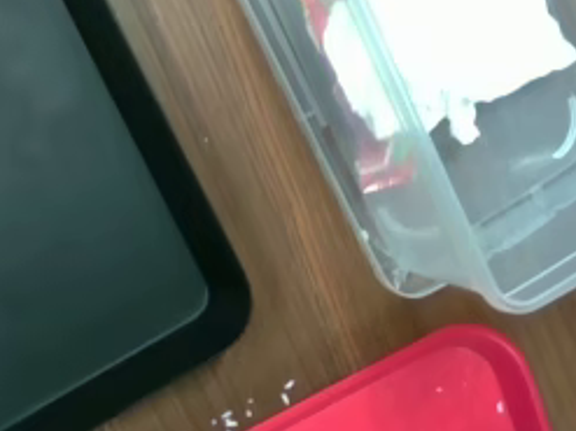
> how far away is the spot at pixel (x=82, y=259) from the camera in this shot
36.0 centimeters
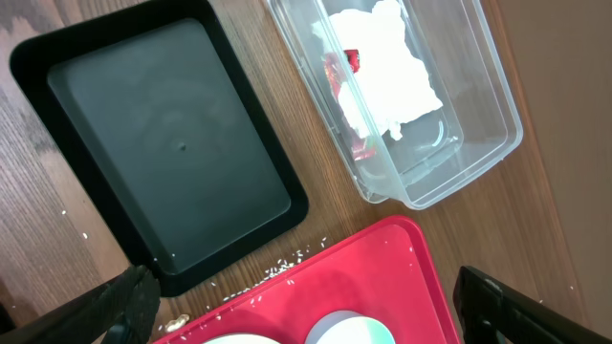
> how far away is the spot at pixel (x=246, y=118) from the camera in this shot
36.6 centimeters
